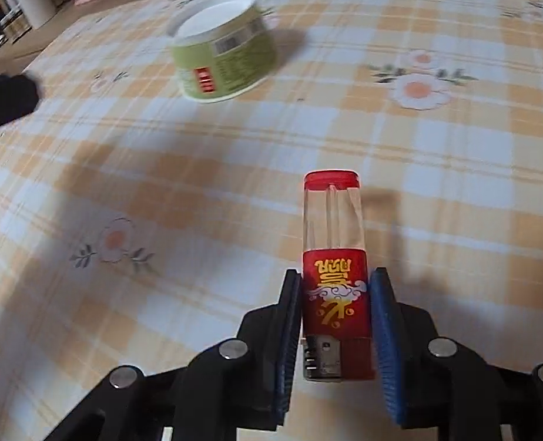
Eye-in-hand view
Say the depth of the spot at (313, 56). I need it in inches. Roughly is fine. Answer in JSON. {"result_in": 10}
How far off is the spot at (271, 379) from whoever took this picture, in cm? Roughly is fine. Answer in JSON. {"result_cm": 8}
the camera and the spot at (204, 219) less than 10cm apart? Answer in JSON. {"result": false}
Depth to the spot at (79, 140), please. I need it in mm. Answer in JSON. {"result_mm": 288}
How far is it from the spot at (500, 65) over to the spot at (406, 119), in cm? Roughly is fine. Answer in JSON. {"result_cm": 9}
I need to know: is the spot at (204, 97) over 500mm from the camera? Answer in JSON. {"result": false}
